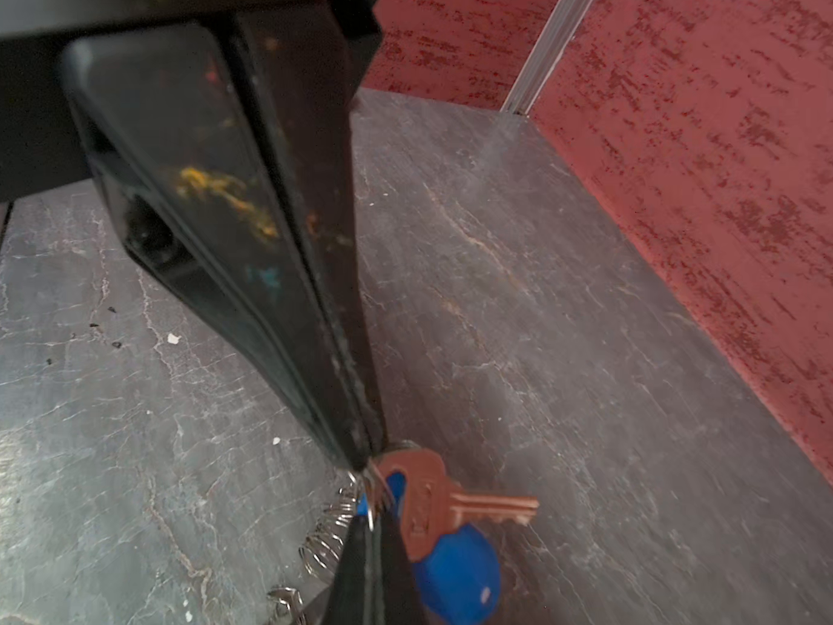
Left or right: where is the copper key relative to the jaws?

right

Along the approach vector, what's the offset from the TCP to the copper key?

0.009 m

